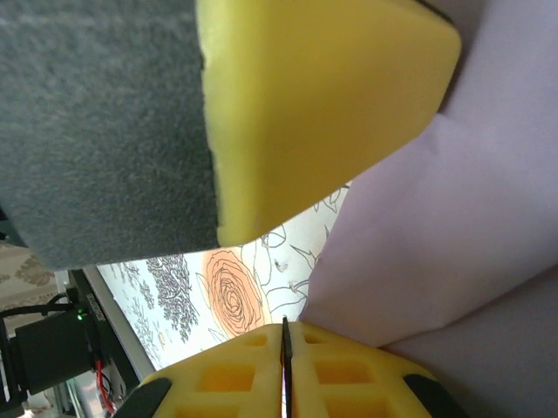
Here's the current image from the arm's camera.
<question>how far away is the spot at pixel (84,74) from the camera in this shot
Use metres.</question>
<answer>0.030 metres.</answer>
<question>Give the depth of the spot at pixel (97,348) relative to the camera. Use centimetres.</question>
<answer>31.5 centimetres.</answer>
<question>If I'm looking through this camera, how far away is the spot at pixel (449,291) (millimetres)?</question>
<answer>61 millimetres.</answer>
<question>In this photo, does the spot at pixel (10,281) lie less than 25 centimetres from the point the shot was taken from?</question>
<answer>No.</answer>
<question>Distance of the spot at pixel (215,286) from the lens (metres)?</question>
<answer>0.132 metres.</answer>
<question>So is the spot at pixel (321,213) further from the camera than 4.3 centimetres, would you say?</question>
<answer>Yes.</answer>
